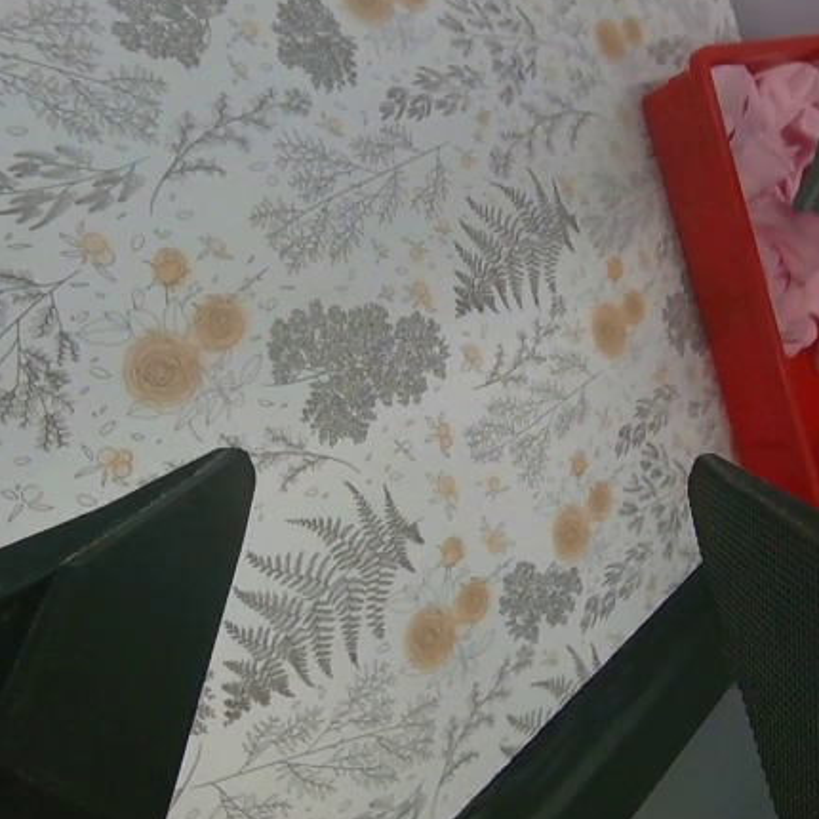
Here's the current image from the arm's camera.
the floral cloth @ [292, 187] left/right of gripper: Left.
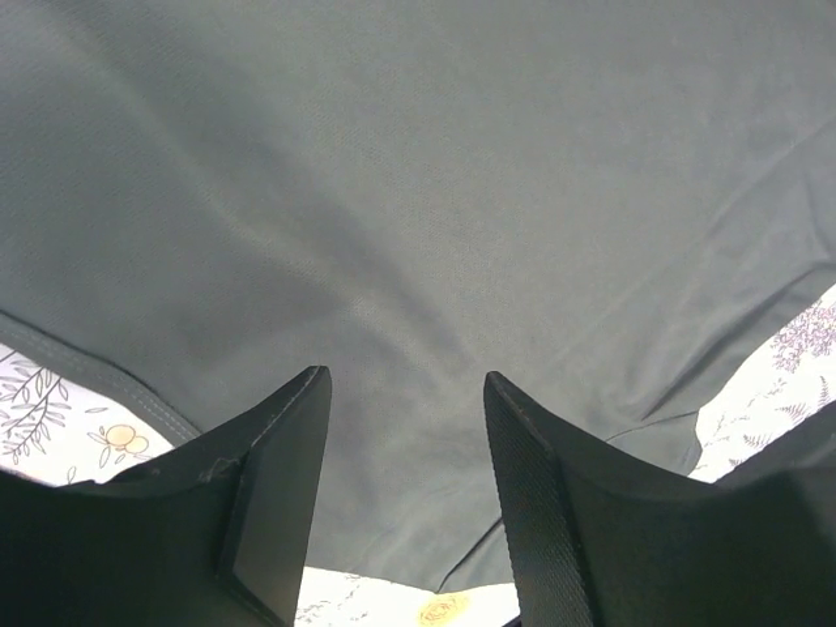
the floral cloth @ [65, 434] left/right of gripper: Left.
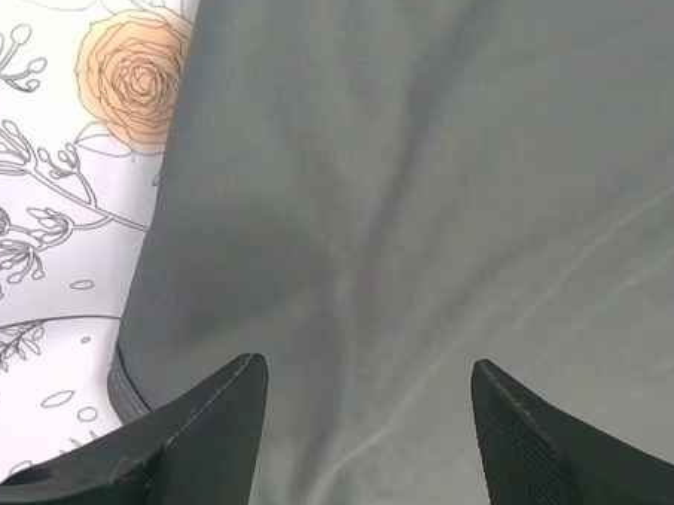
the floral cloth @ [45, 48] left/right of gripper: Left.
